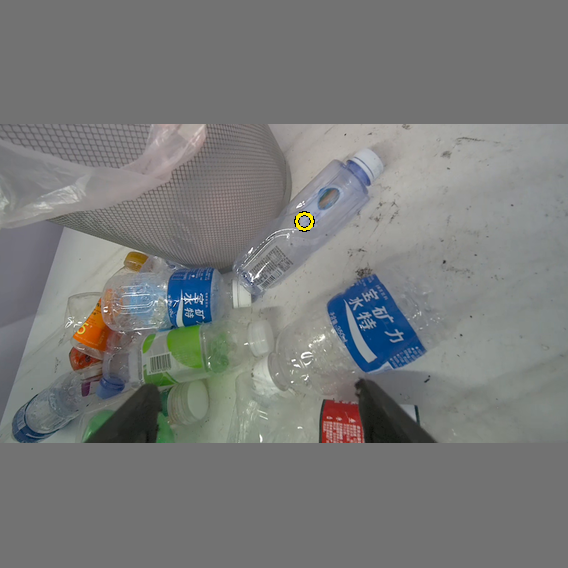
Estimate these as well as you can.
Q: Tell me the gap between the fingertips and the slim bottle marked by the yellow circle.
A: Roughly 183 millimeters
